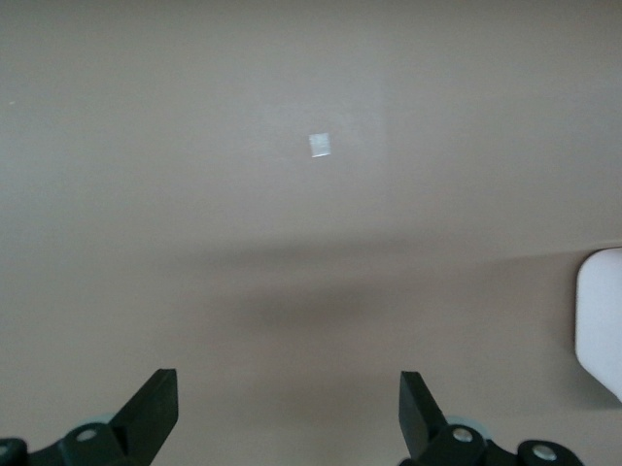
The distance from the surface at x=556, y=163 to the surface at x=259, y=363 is 49.3 cm.
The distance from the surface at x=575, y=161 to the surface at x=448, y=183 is 17.1 cm.
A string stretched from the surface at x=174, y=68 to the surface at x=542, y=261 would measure 55.3 cm.
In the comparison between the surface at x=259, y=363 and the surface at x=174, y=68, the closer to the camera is the surface at x=174, y=68.
